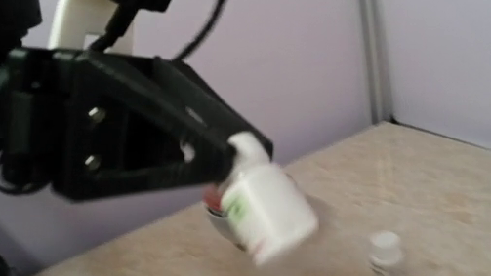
the white bottle @ (271,216) length estimate: 0.040 m
the white bottle @ (271,216) span across: 0.028 m
the white bottle @ (271,216) depth (from camera): 0.187 m
